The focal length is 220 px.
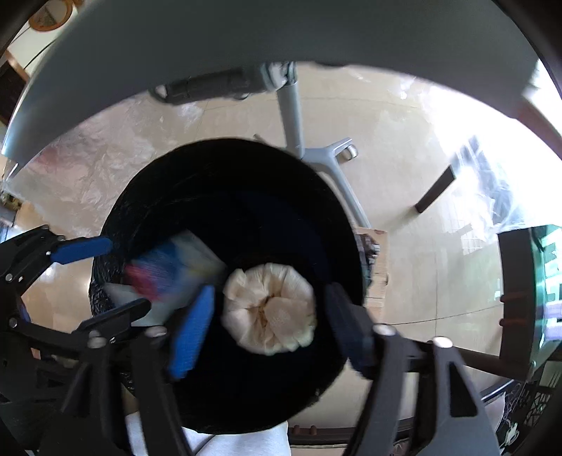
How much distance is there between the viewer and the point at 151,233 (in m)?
0.20

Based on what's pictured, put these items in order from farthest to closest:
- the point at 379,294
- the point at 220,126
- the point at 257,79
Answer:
the point at 220,126
the point at 379,294
the point at 257,79

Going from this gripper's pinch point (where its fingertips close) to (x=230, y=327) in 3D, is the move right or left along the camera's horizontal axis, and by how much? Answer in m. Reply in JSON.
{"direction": "left", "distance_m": 0.022}

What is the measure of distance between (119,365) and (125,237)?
165mm

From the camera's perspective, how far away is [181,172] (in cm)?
18.7

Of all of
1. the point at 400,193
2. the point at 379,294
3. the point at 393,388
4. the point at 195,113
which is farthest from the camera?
the point at 400,193

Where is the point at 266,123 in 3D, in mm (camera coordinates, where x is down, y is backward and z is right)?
(-593, -1023, -27)

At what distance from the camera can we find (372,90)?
1.01m

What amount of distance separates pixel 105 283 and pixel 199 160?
0.15 m

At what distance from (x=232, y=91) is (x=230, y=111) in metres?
1.18

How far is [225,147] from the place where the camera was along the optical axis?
169 millimetres

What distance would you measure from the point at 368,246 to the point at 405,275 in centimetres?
71.2

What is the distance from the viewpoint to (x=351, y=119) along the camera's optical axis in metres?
0.95

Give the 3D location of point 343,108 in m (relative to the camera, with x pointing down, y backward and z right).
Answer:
(-0.697, -0.984, 0.388)

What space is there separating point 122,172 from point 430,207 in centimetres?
111.2

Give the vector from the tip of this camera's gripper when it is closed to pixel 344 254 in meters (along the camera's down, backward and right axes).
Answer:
(-0.024, -0.019, 0.050)

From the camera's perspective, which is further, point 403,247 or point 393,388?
point 403,247

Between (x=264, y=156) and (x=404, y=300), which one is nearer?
(x=264, y=156)

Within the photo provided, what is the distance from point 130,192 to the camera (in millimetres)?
174

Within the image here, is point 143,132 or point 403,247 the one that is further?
point 403,247

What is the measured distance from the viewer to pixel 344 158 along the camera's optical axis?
88.6cm

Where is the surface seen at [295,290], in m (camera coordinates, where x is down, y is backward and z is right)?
(0.028, -0.108, 0.012)

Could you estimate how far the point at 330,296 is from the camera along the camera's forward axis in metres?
0.10

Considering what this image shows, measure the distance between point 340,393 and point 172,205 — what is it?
33.17 inches

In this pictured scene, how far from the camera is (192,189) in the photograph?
0.676ft

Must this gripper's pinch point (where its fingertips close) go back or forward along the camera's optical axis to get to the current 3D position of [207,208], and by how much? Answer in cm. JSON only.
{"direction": "forward", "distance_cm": 8.4}

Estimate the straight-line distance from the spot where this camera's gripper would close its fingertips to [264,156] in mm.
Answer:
108
